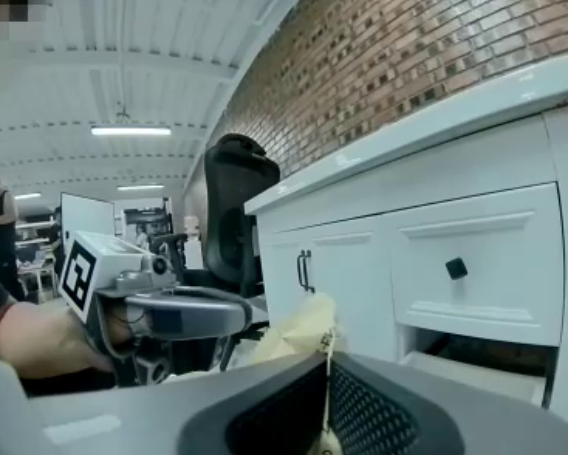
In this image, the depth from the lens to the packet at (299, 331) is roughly 11.3 cm.
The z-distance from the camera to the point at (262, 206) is 83.3 cm.
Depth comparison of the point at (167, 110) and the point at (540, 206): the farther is the point at (167, 110).
